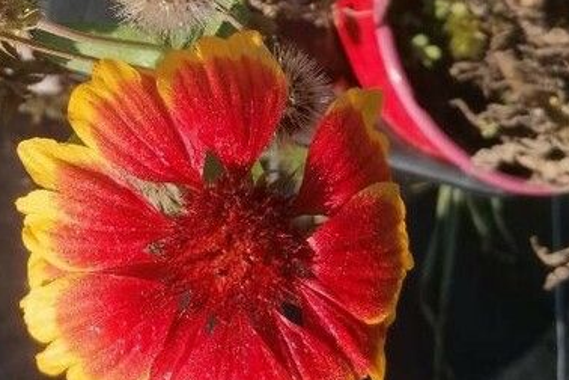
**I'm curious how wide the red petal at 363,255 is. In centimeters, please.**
2.5 cm

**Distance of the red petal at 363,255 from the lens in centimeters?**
30.6 cm

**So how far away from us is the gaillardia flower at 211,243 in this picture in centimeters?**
31.2 cm

